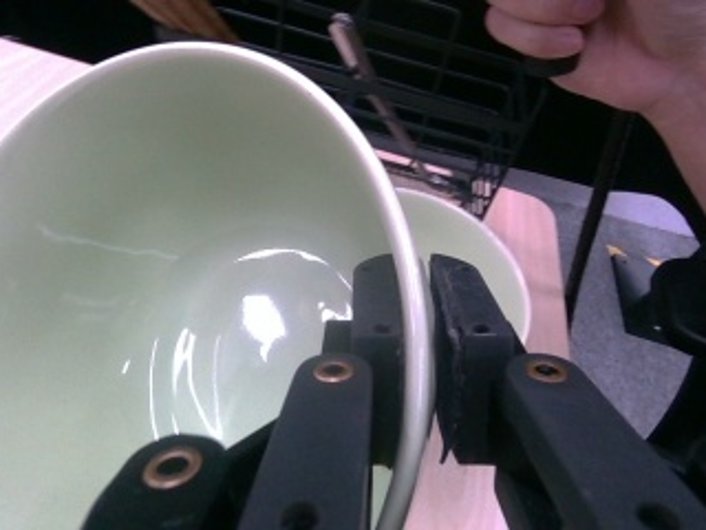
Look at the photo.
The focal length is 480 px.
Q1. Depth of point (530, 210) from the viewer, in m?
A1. 0.422m

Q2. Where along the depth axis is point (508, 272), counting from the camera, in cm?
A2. 24.0cm

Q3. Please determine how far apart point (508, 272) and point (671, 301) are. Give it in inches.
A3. 6.9in

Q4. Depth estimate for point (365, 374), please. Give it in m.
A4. 0.068m

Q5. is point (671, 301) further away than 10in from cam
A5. yes

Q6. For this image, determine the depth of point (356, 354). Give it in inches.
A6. 2.9in

